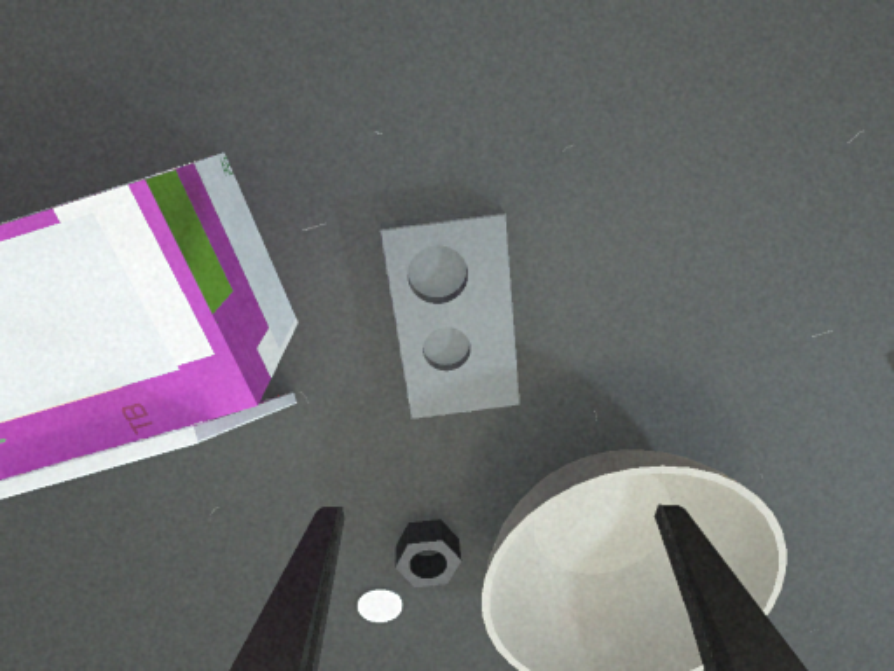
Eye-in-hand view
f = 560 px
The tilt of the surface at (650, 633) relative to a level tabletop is 62 degrees.
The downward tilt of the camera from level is 66 degrees.
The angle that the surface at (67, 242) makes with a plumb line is 90 degrees.
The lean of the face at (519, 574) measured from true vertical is 40 degrees.
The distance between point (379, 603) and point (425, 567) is 4 cm.
